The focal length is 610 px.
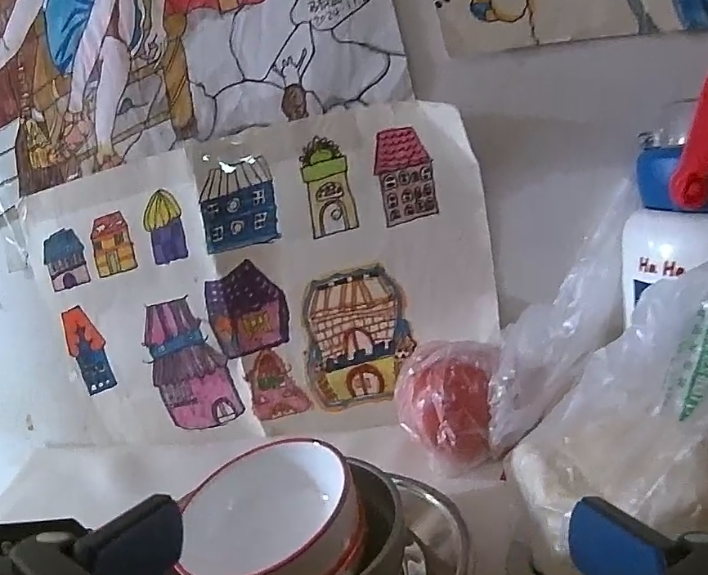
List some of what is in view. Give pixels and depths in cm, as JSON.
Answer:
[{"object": "wrapped red ball", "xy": [447, 413], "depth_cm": 34.0}]

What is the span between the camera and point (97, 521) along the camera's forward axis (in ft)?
1.313

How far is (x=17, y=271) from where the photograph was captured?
0.495m

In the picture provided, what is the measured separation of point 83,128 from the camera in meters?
0.438

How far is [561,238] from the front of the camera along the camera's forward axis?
1.254 feet

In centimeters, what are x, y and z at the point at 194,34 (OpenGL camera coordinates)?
(-11.4, 18.4, -39.8)

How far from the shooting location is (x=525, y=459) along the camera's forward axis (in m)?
0.247

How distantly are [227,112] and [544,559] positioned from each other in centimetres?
34.6

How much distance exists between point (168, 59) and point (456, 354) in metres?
0.292

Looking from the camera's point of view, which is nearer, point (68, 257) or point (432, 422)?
point (432, 422)

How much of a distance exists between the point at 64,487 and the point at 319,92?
1.256 ft

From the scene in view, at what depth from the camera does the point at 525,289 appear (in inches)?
15.65

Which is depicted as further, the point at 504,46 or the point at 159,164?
the point at 159,164

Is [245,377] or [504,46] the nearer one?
[504,46]

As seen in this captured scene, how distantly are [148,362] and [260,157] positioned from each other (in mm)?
201

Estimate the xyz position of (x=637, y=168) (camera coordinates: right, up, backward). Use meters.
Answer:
(0.164, 0.073, -0.321)

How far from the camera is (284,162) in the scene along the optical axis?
0.410 meters

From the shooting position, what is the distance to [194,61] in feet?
1.325
